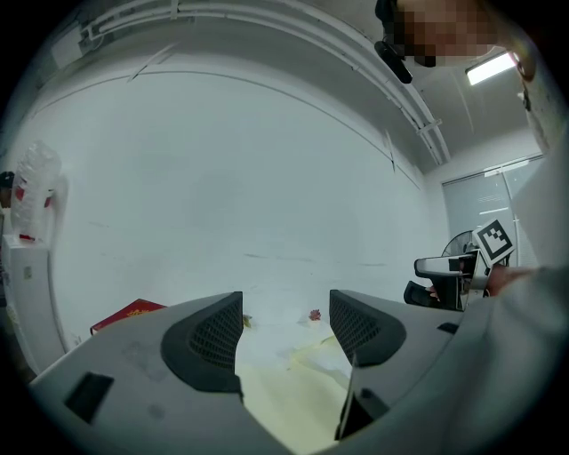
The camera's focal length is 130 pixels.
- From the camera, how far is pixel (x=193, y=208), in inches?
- 18.1 in
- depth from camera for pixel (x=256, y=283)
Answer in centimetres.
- 51.6 cm
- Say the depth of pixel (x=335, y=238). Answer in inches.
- 27.3 in
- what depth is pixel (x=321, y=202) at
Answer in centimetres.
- 68.7 cm
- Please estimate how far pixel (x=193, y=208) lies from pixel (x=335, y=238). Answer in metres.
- 0.681 m
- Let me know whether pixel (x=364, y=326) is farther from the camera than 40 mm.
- yes
